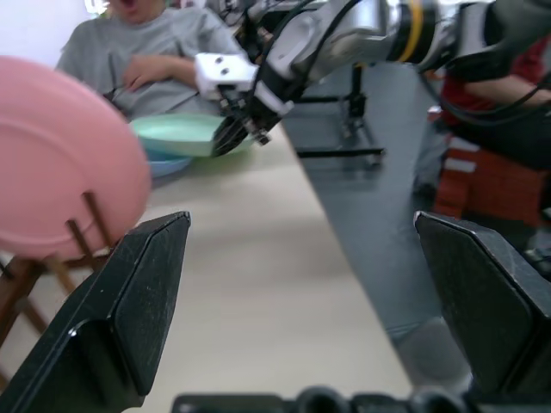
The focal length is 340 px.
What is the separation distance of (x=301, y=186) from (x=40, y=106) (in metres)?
0.297

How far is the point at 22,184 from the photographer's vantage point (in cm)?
28.6

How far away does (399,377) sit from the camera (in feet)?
0.770

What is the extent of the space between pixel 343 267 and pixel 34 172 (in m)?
0.286

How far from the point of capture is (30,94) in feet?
0.805

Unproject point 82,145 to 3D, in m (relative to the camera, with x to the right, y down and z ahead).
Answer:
(-0.156, -0.050, 0.271)

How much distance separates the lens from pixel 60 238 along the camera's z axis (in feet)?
1.057

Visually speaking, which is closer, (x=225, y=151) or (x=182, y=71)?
(x=225, y=151)

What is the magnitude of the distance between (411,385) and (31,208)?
34.2cm

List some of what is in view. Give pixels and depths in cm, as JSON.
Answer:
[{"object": "pink plate", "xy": [60, 155], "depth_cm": 27.4}, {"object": "grey shirt", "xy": [147, 52], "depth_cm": 87.2}, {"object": "green plate", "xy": [176, 132], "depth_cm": 59.4}]

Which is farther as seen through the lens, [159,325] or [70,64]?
[70,64]

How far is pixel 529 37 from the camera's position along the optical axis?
30.3cm

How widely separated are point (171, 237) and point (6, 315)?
0.951ft

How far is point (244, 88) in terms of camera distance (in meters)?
0.409

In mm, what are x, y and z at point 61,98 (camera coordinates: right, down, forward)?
(-162, -83, 253)

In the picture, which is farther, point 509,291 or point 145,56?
point 145,56

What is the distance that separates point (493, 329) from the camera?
6.9 centimetres

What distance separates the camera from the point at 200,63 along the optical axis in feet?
1.346
